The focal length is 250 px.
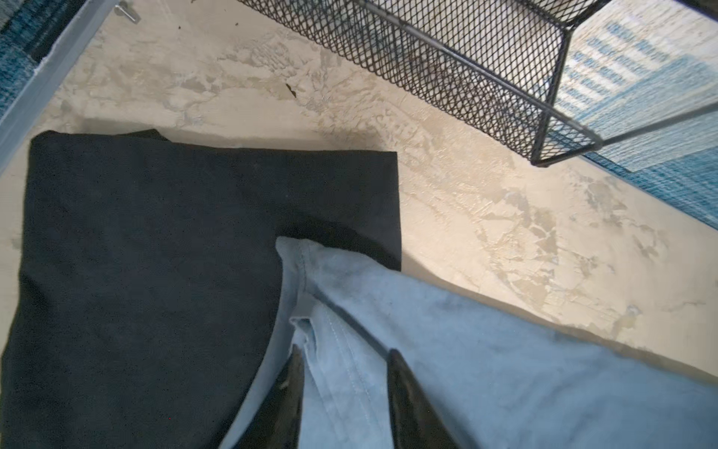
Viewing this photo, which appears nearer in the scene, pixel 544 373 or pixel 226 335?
pixel 226 335

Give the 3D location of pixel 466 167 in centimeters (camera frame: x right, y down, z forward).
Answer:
(12.5, -4.9, 26.0)

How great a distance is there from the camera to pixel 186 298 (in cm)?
16.8

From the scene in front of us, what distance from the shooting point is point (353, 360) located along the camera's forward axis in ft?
0.59

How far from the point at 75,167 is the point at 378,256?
213 millimetres

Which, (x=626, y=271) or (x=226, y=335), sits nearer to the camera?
(x=226, y=335)

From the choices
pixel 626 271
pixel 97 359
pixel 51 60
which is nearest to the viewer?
pixel 97 359

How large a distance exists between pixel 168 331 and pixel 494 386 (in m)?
0.27

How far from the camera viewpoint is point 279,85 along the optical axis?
232mm

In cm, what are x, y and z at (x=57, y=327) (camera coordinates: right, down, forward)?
(-17.6, 6.3, 15.3)

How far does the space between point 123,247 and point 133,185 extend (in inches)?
1.55

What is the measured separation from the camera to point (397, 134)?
9.81 inches

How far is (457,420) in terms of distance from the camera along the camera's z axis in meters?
0.21

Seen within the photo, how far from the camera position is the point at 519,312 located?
24.4 cm

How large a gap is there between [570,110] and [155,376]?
442 millimetres

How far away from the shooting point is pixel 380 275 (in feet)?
0.65

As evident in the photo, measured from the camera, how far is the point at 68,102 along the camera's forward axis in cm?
19.5
